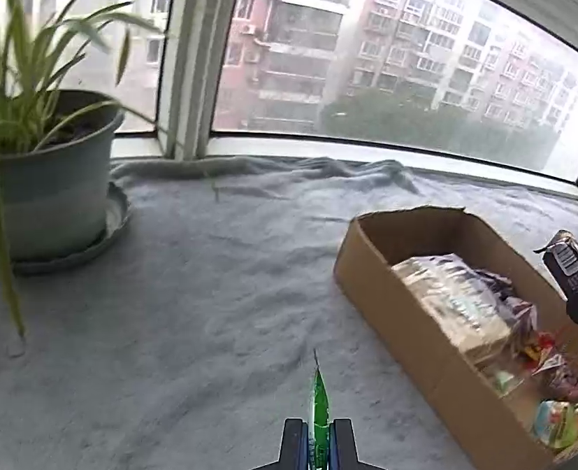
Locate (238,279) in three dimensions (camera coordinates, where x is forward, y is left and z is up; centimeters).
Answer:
(36.5, 4.3, -3.7)

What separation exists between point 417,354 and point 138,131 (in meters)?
0.41

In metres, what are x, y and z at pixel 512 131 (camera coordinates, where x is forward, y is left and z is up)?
(0.709, -0.405, 0.210)

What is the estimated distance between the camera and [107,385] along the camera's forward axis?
10.02 inches

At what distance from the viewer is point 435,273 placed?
35.5 centimetres

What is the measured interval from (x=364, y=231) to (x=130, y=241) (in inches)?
8.33

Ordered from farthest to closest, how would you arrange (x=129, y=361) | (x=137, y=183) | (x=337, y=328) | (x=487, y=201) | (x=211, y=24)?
(x=487, y=201) → (x=137, y=183) → (x=211, y=24) → (x=337, y=328) → (x=129, y=361)

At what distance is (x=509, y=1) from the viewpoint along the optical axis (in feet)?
1.67

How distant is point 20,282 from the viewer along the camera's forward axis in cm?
30.9

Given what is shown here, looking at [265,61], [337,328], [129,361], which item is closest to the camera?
[129,361]

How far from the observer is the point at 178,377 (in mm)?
272

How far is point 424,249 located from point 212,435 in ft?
0.96

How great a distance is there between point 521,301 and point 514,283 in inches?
1.62

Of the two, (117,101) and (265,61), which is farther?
(265,61)

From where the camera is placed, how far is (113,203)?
0.41 m

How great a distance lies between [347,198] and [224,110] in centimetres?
19.3

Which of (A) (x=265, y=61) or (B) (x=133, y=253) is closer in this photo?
(B) (x=133, y=253)

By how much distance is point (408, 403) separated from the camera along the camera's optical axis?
11.46 inches

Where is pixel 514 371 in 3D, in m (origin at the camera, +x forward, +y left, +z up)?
(0.309, -0.188, -0.107)

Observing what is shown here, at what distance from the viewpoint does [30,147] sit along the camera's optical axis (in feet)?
0.96

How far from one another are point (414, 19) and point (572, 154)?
0.54 metres

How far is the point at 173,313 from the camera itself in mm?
319

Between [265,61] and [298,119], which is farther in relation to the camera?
[298,119]
